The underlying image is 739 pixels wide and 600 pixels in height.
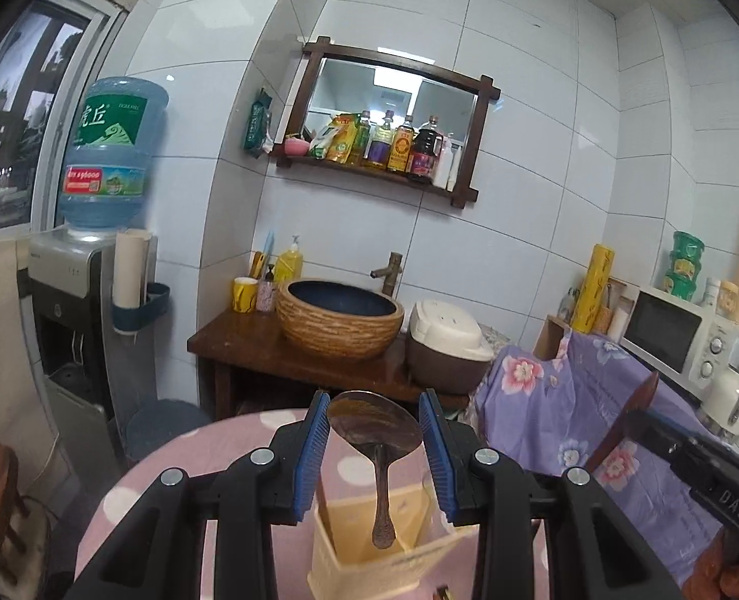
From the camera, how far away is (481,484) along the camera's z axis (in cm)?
6.4

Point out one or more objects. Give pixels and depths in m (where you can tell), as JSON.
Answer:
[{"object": "pink dotted table", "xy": [214, 443], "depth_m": 0.428}, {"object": "cream holder", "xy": [369, 561]}, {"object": "dark spoon", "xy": [377, 435], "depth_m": 0.107}]

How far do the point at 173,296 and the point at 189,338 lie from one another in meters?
0.14

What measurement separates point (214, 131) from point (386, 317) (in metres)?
0.69

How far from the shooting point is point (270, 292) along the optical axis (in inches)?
40.64

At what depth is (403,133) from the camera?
0.96 metres

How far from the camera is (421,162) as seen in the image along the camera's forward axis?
3.139 feet

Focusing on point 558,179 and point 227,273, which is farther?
point 558,179

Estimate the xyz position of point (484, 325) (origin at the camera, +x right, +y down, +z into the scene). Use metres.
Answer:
(0.450, 0.098, 1.161)

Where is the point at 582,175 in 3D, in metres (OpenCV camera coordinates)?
(0.943, -0.574, 1.070)

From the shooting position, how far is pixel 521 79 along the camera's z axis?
960 millimetres

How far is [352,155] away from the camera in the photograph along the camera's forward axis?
3.256 feet

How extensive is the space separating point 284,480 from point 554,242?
4.554 ft

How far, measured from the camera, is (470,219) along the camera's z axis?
112.9 cm

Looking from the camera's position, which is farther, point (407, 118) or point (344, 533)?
point (407, 118)

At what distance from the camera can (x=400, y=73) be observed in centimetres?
97.5

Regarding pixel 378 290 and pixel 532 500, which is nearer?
pixel 532 500

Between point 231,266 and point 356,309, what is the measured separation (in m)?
0.45
